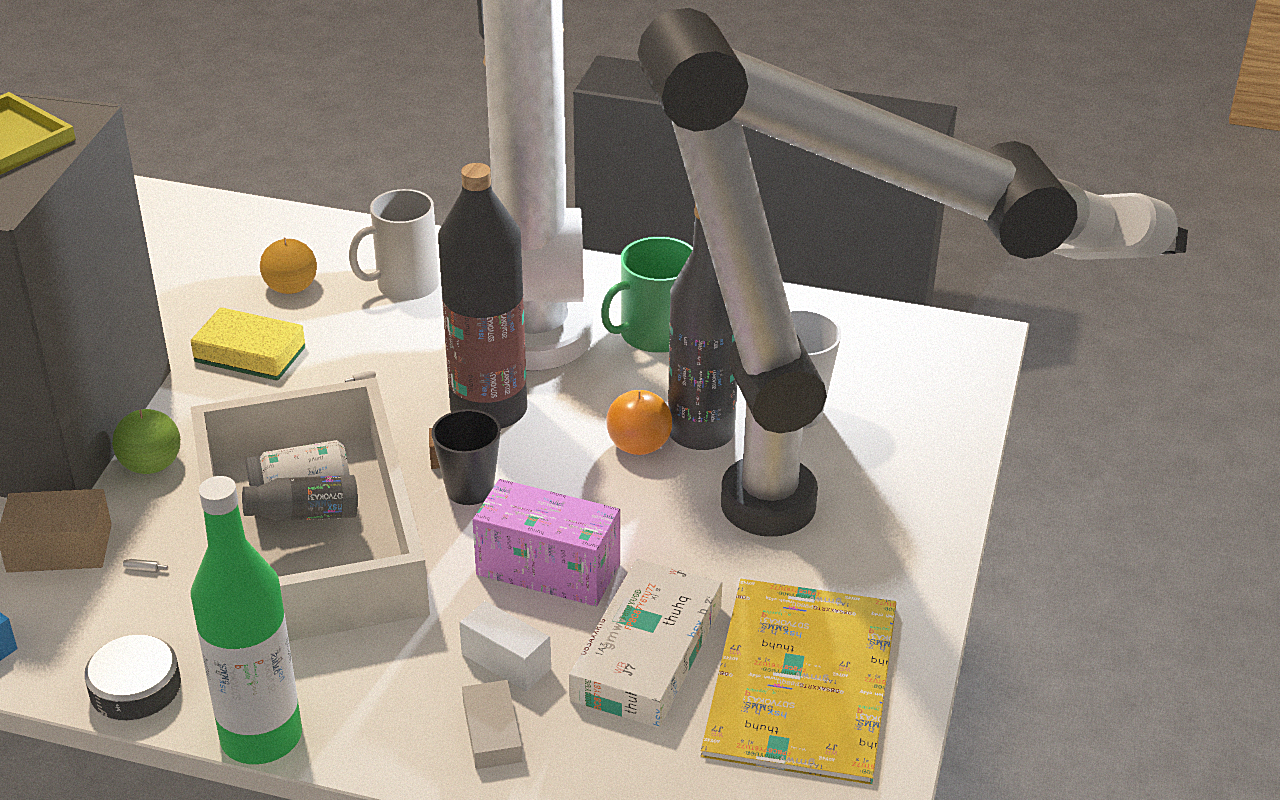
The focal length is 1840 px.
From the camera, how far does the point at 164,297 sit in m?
2.26

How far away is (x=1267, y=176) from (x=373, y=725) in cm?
297.2

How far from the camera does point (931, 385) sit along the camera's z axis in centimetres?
213.0

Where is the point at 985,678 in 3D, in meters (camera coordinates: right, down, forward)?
(0.540, 0.435, 2.879)

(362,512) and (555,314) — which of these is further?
(555,314)

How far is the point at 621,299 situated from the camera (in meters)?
2.17

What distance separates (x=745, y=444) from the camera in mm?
1898

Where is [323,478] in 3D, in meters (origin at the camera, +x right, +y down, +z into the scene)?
(-0.322, 0.080, 1.871)

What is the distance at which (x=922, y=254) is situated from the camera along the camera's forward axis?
3.28 metres

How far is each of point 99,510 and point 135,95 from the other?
264.9cm

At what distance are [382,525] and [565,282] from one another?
0.36 m

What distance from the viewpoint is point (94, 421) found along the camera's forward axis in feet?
6.43

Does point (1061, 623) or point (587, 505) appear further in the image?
point (1061, 623)

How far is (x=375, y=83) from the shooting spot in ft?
14.33

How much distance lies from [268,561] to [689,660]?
1.484ft

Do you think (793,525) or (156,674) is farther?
(793,525)

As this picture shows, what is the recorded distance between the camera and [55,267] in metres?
1.83
